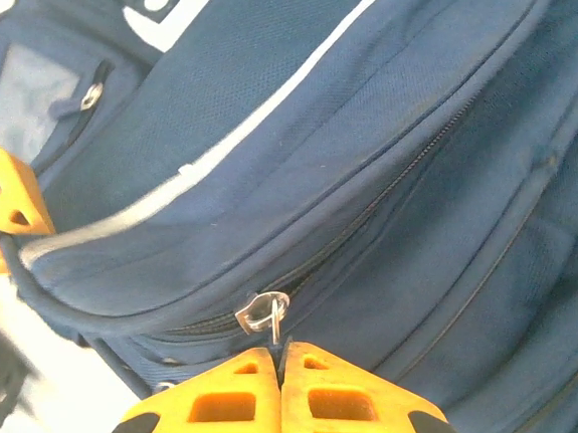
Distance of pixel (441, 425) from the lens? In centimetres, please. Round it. The camera is 6 centimetres from pixel (441, 425).
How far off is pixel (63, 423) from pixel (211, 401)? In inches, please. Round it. The distance is about 14 inches.
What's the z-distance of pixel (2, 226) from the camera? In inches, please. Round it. That's 5 inches.
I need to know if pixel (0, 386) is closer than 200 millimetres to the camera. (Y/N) N.
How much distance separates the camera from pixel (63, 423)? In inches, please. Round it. Approximately 13 inches.
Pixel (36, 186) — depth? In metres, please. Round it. Estimated at 0.15 metres.
